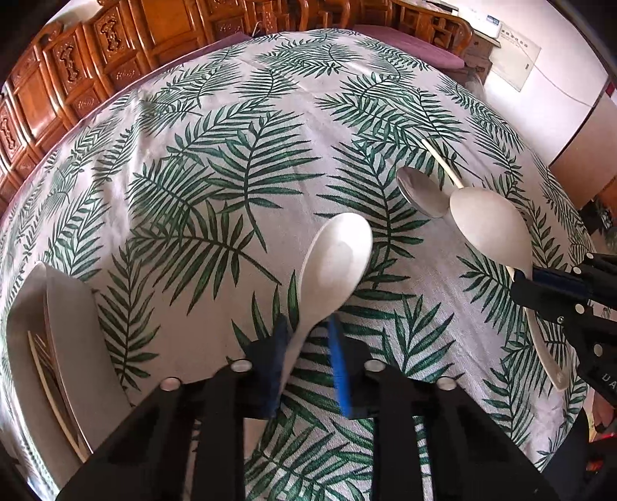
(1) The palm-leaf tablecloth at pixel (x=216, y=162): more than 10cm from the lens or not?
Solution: Yes.
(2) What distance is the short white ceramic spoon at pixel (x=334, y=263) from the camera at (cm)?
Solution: 13.6cm.
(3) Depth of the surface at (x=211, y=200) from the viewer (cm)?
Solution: 16.0cm.
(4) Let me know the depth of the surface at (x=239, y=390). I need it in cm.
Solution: 7.0cm.
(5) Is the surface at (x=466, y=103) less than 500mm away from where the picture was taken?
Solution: Yes.
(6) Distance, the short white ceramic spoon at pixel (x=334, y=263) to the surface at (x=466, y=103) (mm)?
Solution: 340mm.
